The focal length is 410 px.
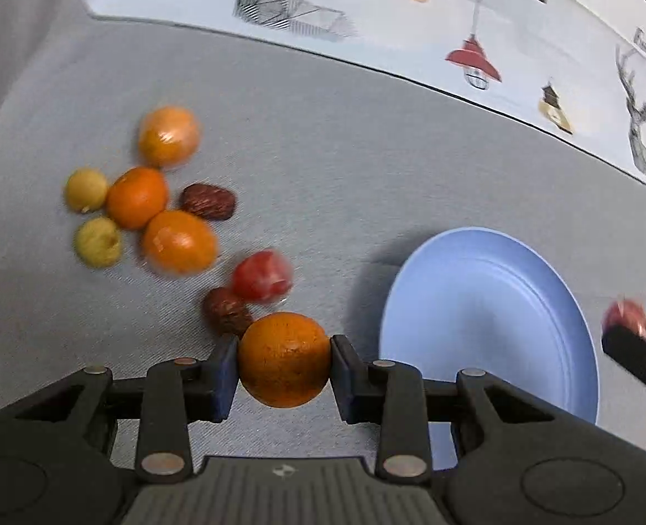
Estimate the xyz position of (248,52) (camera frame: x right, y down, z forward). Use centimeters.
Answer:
(-6.3, -18.3, 32.2)

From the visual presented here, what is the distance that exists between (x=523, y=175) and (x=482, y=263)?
0.15 meters

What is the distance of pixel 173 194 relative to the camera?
0.24 meters

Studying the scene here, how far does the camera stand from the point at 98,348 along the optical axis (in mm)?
188

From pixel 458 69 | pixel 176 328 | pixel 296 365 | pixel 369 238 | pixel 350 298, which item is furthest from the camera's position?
pixel 458 69

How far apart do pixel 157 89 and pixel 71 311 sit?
17.8 centimetres

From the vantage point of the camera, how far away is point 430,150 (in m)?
0.34

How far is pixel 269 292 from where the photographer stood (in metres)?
0.21

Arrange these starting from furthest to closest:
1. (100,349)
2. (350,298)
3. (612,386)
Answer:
1. (612,386)
2. (350,298)
3. (100,349)

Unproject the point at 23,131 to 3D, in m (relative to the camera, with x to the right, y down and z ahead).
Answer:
(-0.205, -0.089, 0.218)

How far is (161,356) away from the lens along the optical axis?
19.9 centimetres

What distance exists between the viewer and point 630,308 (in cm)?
18.4

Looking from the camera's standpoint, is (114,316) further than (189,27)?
No

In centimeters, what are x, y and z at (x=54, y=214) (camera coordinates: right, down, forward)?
(-15.9, -2.8, 20.7)

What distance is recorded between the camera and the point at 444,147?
1.142ft

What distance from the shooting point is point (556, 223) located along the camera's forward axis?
362 mm

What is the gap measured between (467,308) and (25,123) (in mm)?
337

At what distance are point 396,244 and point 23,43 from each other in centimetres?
32.0

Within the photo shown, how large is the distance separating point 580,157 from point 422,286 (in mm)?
354

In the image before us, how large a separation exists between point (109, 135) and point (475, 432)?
0.27 meters

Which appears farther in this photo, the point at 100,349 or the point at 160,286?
the point at 160,286

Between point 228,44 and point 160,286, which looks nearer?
point 160,286

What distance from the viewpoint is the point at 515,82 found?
17.44 inches
